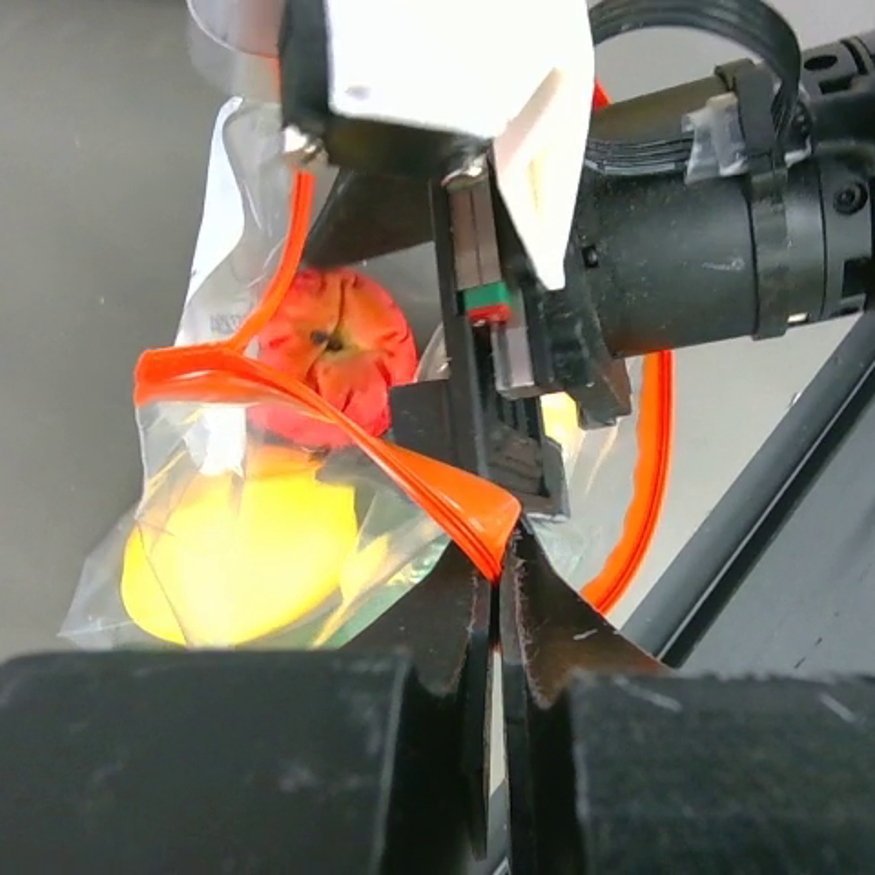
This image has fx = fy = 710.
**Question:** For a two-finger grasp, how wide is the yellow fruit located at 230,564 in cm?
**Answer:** 6

